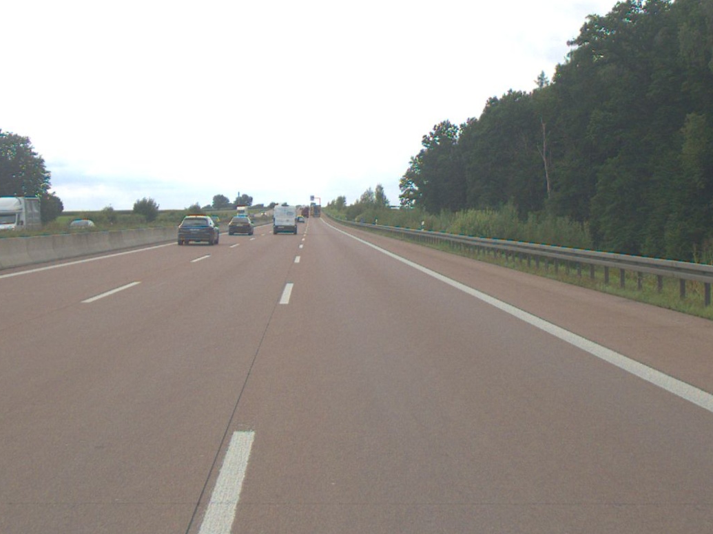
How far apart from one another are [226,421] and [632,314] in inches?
432

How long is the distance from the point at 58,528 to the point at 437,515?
192 cm

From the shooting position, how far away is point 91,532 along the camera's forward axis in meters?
5.61

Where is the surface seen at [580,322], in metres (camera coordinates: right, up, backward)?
(3.34, -0.79, -16.66)

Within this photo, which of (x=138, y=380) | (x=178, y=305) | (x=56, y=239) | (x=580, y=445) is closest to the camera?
(x=580, y=445)

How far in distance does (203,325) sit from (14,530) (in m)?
10.1

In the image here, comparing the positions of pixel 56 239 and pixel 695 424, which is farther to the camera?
pixel 56 239

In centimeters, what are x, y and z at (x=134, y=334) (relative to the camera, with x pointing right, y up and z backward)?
(-287, -84, -1441)

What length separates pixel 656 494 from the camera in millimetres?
6311

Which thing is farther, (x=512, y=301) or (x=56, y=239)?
(x=56, y=239)

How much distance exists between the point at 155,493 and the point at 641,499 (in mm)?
2682

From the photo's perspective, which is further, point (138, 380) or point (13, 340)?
point (13, 340)

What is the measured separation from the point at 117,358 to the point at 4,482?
18.5 ft

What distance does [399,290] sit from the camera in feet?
76.6

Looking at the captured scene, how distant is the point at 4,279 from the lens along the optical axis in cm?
2621

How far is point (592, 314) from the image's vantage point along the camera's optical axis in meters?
18.0

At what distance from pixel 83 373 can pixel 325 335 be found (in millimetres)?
4287

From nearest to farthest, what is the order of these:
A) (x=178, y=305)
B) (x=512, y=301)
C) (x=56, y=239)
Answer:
1. (x=178, y=305)
2. (x=512, y=301)
3. (x=56, y=239)

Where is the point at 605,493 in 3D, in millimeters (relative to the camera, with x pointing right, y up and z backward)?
(1406, -1223, -6356)

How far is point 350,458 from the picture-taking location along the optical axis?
7143 millimetres

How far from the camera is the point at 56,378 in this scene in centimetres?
1054

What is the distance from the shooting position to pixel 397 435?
7.84 meters

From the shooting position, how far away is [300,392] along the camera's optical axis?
983cm
